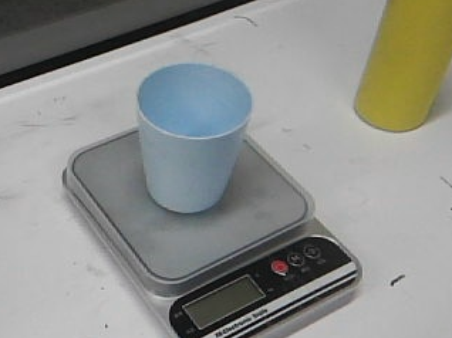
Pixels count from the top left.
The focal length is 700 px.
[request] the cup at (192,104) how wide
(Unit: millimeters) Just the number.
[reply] 65
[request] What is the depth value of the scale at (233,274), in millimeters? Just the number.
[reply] 477
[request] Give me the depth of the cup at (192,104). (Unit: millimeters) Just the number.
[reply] 483
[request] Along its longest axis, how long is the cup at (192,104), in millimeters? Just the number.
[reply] 101
